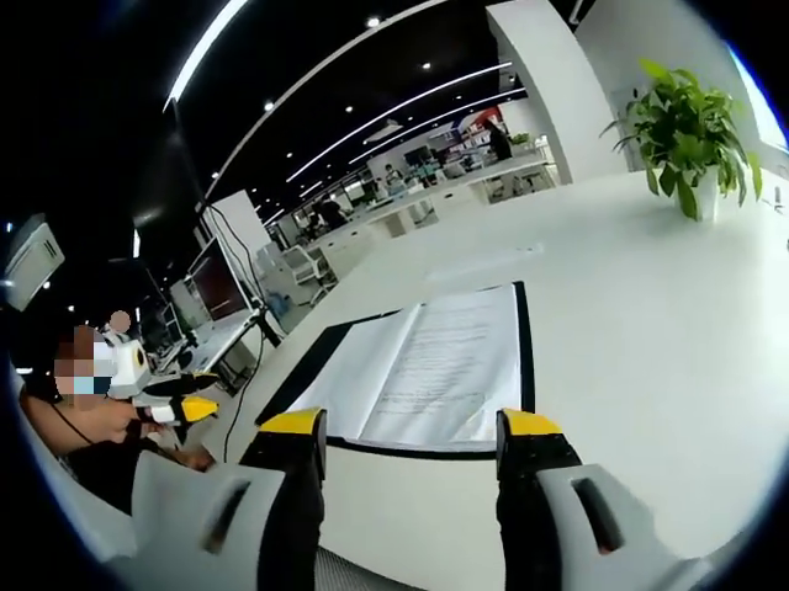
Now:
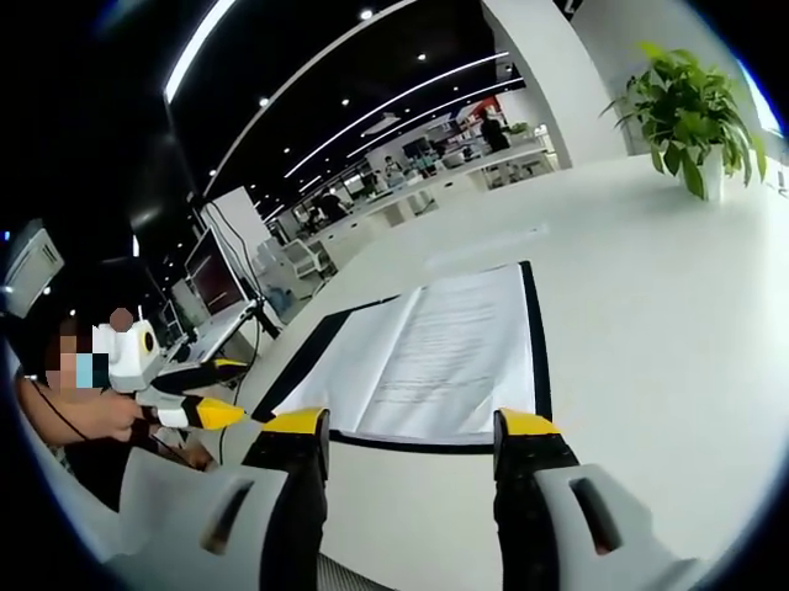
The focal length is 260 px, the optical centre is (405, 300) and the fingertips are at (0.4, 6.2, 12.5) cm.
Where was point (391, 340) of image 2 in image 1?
[391, 355]
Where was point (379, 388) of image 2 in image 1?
[380, 400]
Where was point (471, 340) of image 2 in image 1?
[466, 357]
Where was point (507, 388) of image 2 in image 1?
[496, 403]
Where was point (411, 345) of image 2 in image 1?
[410, 360]
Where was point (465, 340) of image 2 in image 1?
[460, 357]
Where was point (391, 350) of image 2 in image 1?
[391, 364]
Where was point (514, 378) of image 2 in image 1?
[503, 394]
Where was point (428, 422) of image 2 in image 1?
[425, 432]
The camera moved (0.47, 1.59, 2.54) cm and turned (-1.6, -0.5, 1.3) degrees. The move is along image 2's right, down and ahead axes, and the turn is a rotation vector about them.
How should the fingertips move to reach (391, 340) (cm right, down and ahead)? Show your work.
In image 1: (391, 355)
Lens distortion: small
Without the rotation = (391, 355) rotated by (1.6, 0.5, -1.3) degrees = (395, 348)
Disparity in y = 348 - 340 = 8 px, too small to triangulate
Estimated depth ≈ 38.4 cm
Right of the camera = (x - centre x) × depth / focal length = (391 - 405) × 38.4 / 260 = -2.1 cm
Down from the camera = (y - centre y) × depth / focal length = (340 - 300) × 38.4 / 260 = 5.9 cm
Offset = (right, down, depth) - fingertips = (-2.1, 5.9, 38.4) - (0.4, 6.2, 12.5) = (-2.5, -0.3, 25.9) cm
Between the fingers? no
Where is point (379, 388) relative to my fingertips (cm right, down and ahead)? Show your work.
In image 1: (380, 400)
Lens distortion: small
Without the rotation = (380, 400) rotated by (1.6, 0.5, -1.3) degrees = (385, 392)
Disparity in x = 385 - 379 = 6 px, too small to triangulate
Estimated depth ≈ 30.5 cm
Right of the camera ≈ -3.2 cm
Down from the camera ≈ 10.7 cm
Offset = (right, down, depth) - fingertips = (-3.2, 10.7, 30.5) - (0.4, 6.2, 12.5) = (-3.6, 4.5, 18.0) cm
Between the fingers? no
